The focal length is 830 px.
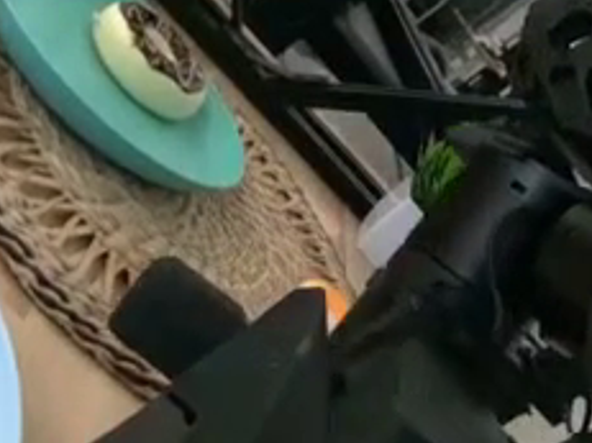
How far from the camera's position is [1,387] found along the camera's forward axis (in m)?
0.268

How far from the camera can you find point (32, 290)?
0.305 meters

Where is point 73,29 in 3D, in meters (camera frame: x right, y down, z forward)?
(-0.106, -0.093, 0.412)

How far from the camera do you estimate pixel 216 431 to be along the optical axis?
0.070m

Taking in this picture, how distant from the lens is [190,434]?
0.227 feet

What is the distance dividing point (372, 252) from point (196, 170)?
195 millimetres

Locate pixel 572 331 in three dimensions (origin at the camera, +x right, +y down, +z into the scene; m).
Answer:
(0.083, 0.033, 0.242)

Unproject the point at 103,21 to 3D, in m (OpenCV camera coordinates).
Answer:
(-0.092, -0.097, 0.413)

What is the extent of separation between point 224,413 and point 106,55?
1.183ft

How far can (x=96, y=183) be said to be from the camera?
0.370 m

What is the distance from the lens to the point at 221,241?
425mm

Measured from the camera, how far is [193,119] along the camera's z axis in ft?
1.481

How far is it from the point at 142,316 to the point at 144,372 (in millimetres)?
71

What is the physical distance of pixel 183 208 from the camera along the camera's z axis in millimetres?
413

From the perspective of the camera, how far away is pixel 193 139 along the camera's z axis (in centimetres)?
44.0
